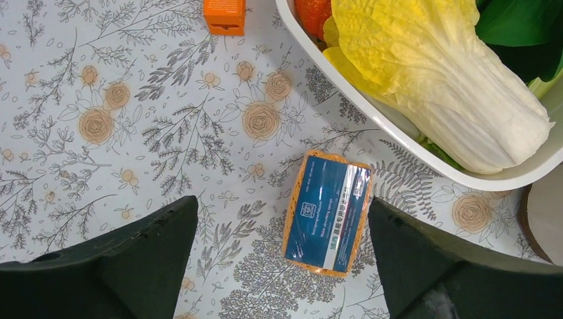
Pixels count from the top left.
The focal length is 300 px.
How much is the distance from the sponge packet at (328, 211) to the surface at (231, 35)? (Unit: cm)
around 20.8 cm
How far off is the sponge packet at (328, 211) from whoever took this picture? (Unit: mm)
around 280 mm
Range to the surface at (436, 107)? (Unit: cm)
around 23.4 cm
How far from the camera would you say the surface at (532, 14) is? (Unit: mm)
around 229 mm
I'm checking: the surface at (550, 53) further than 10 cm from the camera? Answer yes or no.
yes
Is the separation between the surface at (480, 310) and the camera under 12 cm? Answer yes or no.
yes
